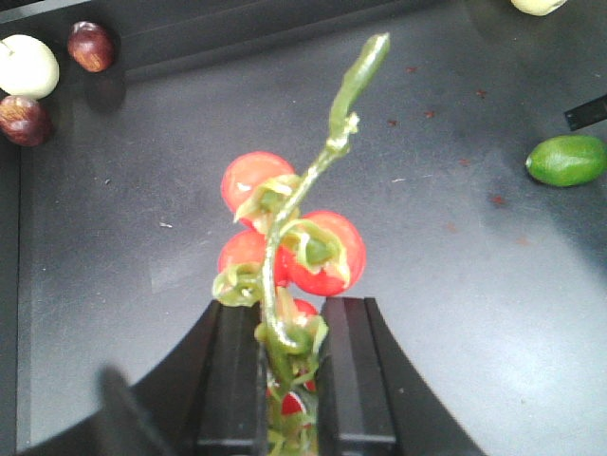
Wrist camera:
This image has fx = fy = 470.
Q1. Between the point at [397, 87] and the point at [453, 327], what's the distance in metres? No need to be exact.
A1. Approximately 0.31 metres.

Q2. What is the distance between the camera and the point at [532, 271] in metres? No need to be exact.
A2. It's 0.48 metres away.

Q3. How far would I have to move to get from the point at [546, 46] to the point at [138, 161] in a straight line in metres? No need to be exact.
A3. About 0.55 metres apart.

Q4. depth of the point at [138, 161]
Use metres. No need to be exact.
A4. The depth is 0.59 metres.

Q5. What's the depth to the point at [453, 327] in metres? No need to be exact.
A5. Roughly 0.46 metres from the viewpoint.

